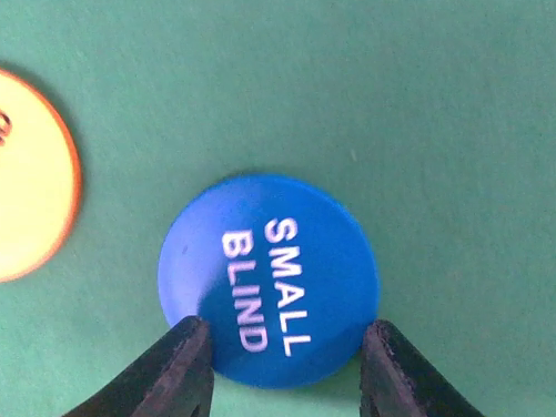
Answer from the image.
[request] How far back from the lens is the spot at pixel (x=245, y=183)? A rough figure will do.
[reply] Roughly 9 cm from the viewpoint.
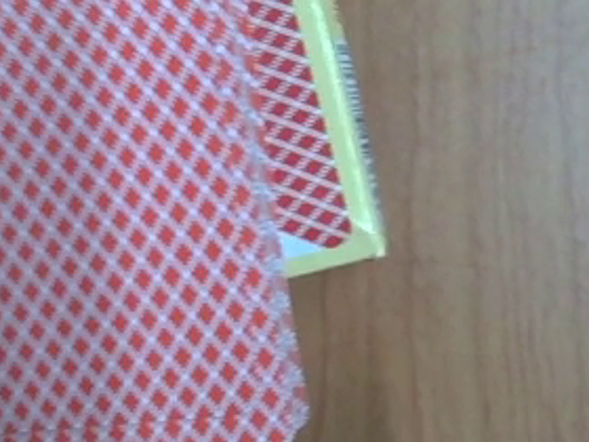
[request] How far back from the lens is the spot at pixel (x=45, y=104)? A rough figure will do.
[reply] Roughly 11 cm from the viewpoint.
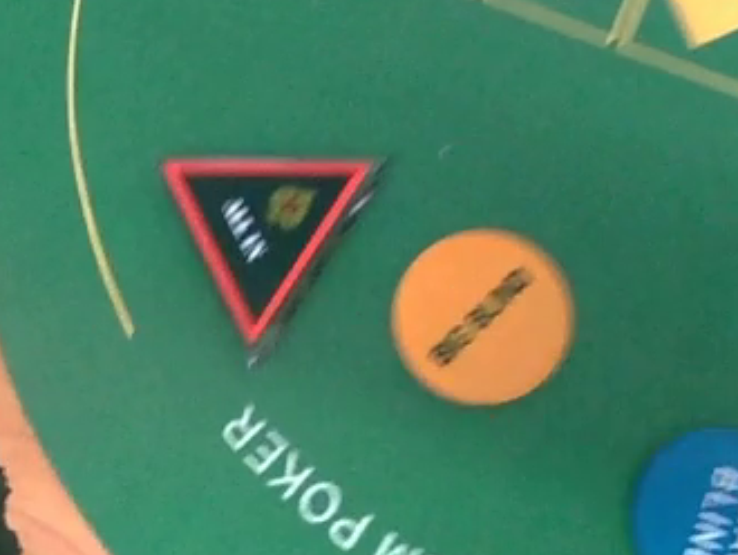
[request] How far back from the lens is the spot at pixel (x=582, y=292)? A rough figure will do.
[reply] Roughly 25 cm from the viewpoint.
